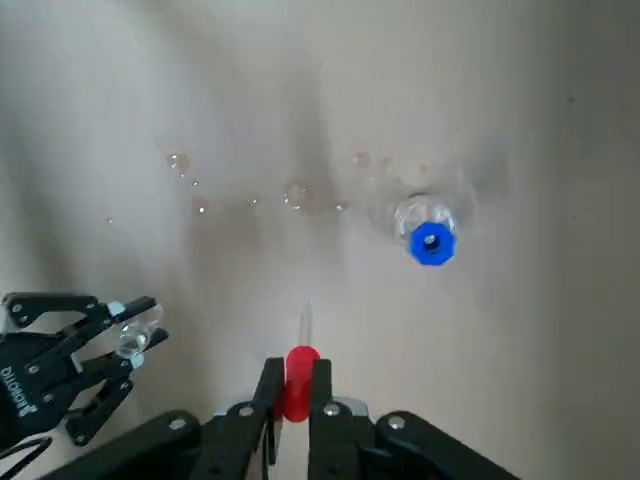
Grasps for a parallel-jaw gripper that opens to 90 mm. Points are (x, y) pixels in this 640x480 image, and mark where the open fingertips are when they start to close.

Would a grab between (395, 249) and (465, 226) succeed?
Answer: Yes

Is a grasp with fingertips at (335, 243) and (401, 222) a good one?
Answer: No

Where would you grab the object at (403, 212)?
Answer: [[389, 248], [470, 222]]

